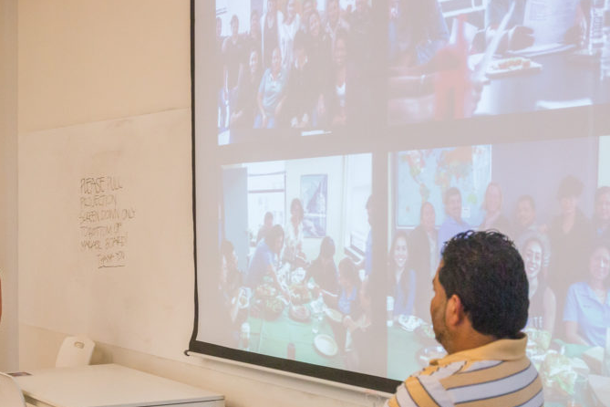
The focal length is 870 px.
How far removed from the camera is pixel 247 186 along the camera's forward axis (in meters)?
3.73

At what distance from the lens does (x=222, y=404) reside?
369 centimetres

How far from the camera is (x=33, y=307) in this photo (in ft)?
18.6

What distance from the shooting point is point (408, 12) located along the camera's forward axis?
9.78ft

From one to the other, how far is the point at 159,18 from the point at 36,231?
196cm

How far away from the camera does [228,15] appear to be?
12.7 ft

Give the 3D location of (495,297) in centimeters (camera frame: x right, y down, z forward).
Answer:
(35, 17, 161)

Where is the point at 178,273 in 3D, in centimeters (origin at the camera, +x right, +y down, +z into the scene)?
(-62, 34, 423)

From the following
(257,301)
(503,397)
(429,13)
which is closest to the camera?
(503,397)

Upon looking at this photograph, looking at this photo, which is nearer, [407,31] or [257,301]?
[407,31]

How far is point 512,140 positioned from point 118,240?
2709mm

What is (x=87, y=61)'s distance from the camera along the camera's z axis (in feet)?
16.9

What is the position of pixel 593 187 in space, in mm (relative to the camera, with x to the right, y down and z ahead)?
(789, -43, 2411)

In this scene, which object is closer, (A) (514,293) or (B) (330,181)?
(A) (514,293)

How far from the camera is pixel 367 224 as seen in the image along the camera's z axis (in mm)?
3125

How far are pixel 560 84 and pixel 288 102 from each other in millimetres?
1298

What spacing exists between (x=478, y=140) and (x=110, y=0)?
9.35 feet

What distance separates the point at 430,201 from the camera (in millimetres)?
2877

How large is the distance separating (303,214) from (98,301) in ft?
6.41

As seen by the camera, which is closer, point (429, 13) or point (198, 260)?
point (429, 13)

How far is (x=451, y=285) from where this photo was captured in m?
1.64

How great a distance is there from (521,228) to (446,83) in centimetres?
56

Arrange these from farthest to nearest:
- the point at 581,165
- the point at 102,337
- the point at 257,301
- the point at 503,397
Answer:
the point at 102,337 → the point at 257,301 → the point at 581,165 → the point at 503,397
